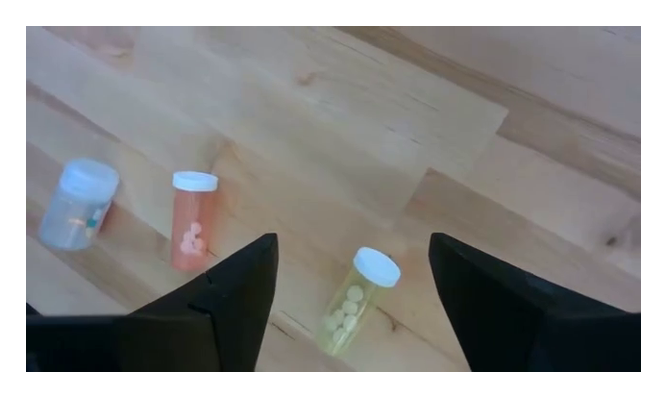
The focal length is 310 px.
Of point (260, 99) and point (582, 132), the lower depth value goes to point (582, 132).
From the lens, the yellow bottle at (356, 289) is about 188 mm away.
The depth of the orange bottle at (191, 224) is 206 mm.
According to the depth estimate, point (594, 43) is 142 mm from the camera.
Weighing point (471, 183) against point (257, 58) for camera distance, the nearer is point (471, 183).
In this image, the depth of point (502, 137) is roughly 157 mm.
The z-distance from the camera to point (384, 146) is 175 mm.
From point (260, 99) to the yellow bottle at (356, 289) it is 131 mm.
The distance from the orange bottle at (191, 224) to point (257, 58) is 115 mm.
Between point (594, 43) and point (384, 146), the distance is 106 mm.
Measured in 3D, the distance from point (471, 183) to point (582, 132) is 55 mm.
